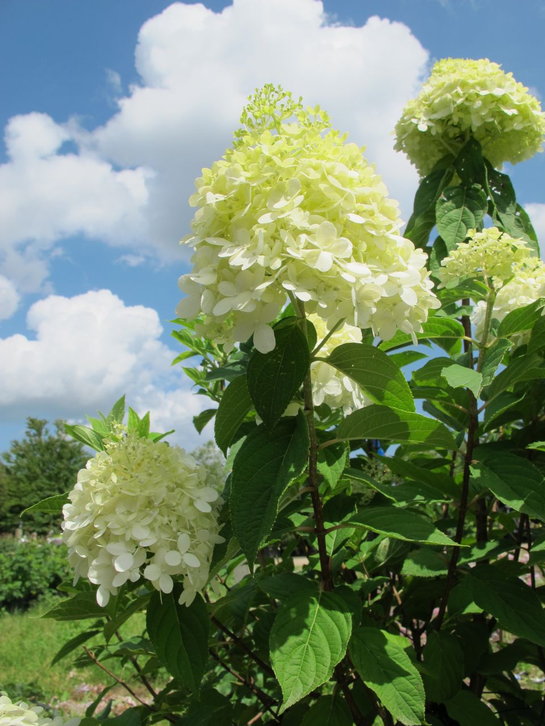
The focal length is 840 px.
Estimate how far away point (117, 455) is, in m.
0.65
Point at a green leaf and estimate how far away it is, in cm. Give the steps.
Position in the image: (264, 478)
Endpoints: (243, 551), (300, 412)
Apparent span = sqrt((300 - 243)**2 + (551 - 412)**2) = 150 px
Real span ~ 10.6 cm
Distance from the camera = focal length * real span / apparent span = 840 * 10.6 / 150 = 59.4 cm
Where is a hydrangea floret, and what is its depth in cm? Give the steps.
Position in the image: (298, 233)
Endpoints: (220, 160), (414, 332)
Apparent span = sqrt((414 - 220)**2 + (332 - 160)**2) = 259 px
Real span ~ 17.9 cm
Distance from the camera = focal length * real span / apparent span = 840 * 17.9 / 259 = 58.1 cm
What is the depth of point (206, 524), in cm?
65.6
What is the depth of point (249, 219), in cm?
57.7
